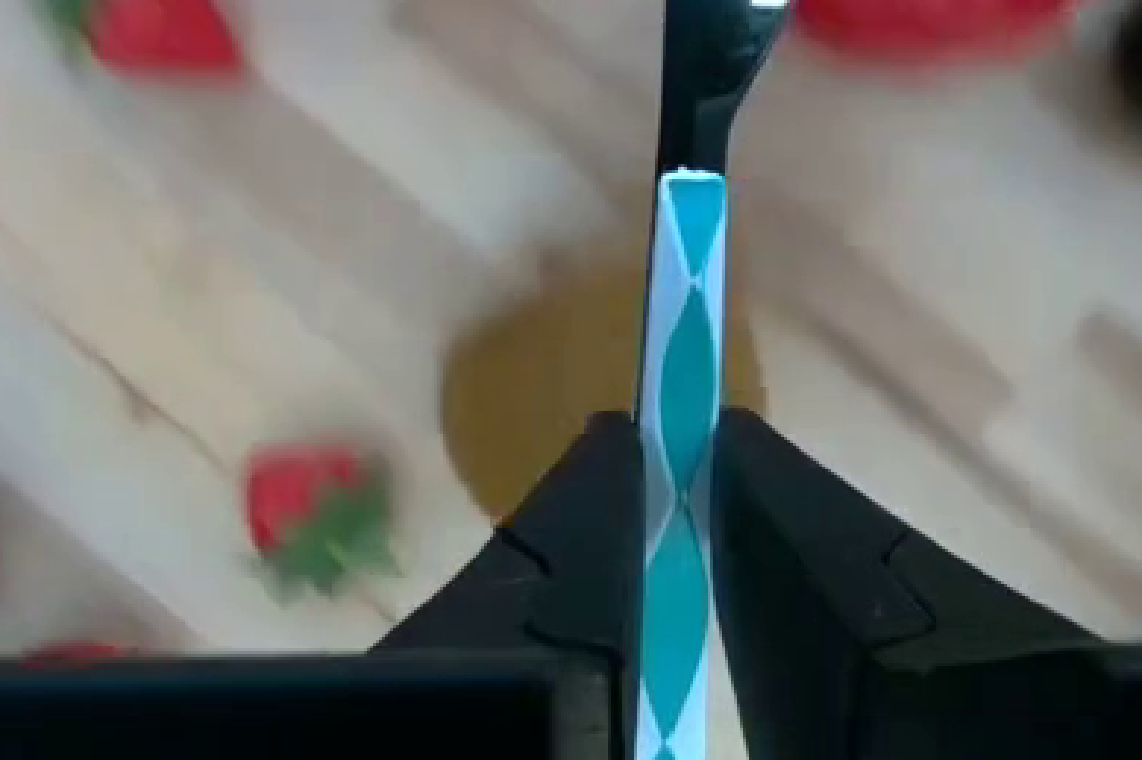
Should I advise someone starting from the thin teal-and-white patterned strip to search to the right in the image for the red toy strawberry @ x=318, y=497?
no

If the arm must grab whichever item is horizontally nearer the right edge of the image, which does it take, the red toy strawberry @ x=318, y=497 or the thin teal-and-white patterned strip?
the thin teal-and-white patterned strip

